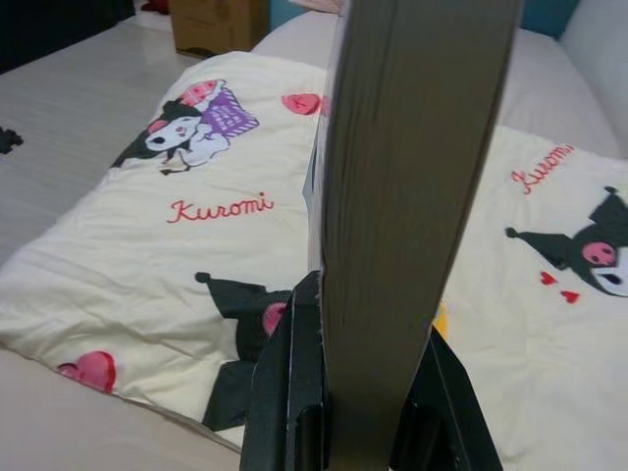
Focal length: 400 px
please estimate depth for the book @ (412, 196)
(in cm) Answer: 5.5 centimeters.
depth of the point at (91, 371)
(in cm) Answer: 42.6 centimeters.
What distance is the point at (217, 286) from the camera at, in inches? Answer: 18.5 inches.
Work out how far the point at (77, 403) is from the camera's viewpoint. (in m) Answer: 0.421 meters.
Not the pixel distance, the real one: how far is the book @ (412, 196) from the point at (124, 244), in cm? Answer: 51.5 centimeters.
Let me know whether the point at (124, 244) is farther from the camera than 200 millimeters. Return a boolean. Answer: True
